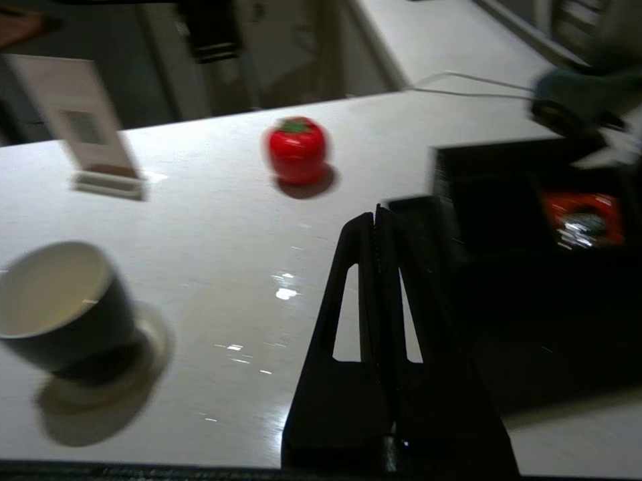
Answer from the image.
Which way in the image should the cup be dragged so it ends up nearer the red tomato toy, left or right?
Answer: right
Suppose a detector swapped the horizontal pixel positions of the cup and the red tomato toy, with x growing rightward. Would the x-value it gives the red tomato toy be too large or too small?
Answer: too small
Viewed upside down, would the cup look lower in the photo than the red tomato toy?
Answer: no
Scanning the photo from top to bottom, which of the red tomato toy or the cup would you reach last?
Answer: the cup
